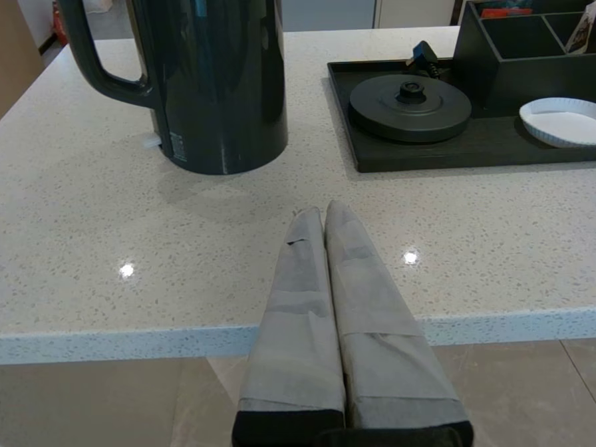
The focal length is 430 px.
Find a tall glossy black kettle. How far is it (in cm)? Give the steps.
Position in the image: (210, 87)
Edges: (93, 87), (284, 87)
Size in pixels = 284 - 93 = 191 px
Actual size ≈ 16.7 cm
Distance from the camera = focal length × actual size / size in pixels = 430 × 16.7 / 191 = 37.6 cm
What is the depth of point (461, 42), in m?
0.549
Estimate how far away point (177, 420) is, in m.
1.143
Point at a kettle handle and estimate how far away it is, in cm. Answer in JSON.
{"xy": [133, 92], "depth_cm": 36.3}
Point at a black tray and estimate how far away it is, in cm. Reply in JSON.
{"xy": [493, 144], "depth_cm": 46.7}
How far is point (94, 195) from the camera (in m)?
0.424
